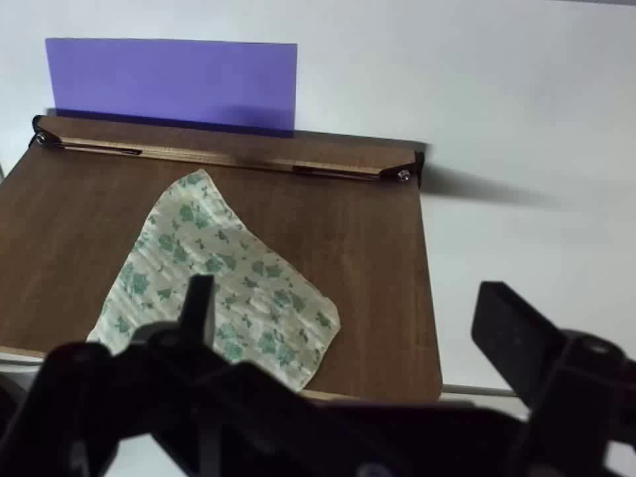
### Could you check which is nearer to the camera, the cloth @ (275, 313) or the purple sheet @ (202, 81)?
Closer: the cloth

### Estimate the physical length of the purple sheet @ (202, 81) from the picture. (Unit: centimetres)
I'd guess 25.8 cm.

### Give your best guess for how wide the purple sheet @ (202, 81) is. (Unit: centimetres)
7.9 cm

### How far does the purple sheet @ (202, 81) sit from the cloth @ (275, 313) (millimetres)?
Somewhere around 272 mm.

